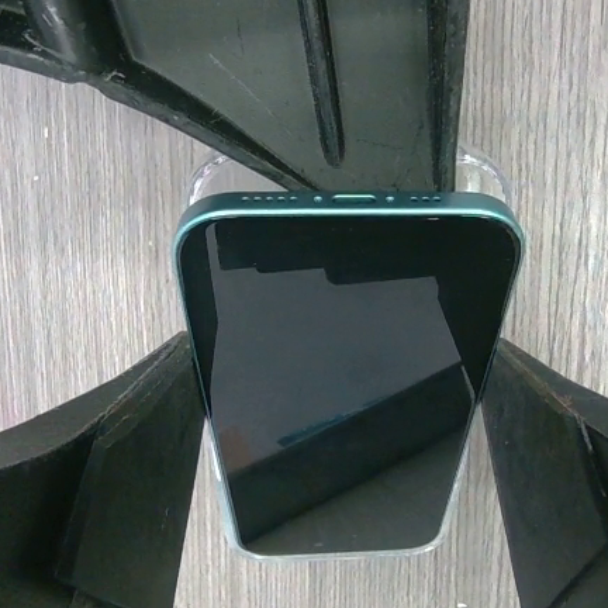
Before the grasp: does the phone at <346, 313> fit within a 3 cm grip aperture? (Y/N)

N

